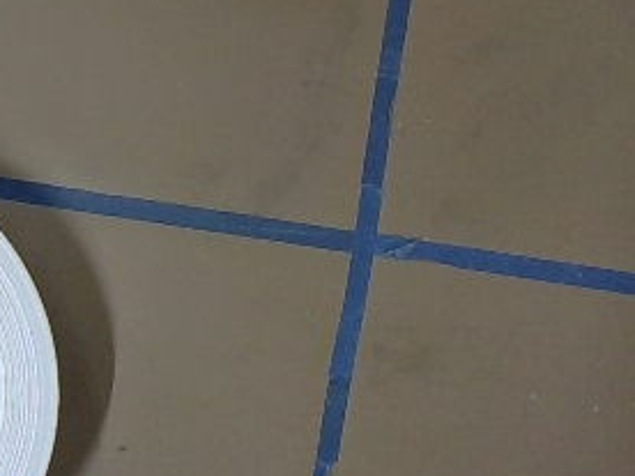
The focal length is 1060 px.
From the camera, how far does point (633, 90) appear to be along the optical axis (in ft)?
1.583

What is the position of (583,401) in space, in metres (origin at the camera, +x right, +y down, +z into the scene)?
(0.123, 0.075, 0.502)

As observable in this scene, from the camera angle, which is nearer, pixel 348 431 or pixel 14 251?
pixel 14 251

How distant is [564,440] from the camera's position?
505mm

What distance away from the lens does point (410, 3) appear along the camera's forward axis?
475 millimetres

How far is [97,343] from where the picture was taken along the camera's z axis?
49.4cm

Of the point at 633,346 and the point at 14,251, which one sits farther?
the point at 633,346

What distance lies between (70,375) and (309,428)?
0.369 ft

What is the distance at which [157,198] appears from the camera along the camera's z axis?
0.485 meters

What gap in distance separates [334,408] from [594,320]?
127 millimetres

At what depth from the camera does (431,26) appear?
18.75 inches

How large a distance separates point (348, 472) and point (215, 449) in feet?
0.205

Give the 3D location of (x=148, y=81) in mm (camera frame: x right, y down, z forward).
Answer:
(-77, -71, 477)

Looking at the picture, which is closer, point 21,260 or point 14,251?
point 14,251

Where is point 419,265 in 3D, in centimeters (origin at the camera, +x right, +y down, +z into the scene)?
(4.7, 1.2, 49.2)

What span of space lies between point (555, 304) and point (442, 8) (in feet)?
0.479

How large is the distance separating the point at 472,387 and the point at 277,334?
0.094 m

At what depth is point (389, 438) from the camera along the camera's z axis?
503mm

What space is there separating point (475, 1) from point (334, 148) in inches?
3.64

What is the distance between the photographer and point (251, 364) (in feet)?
1.629

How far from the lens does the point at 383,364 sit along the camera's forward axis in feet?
1.633
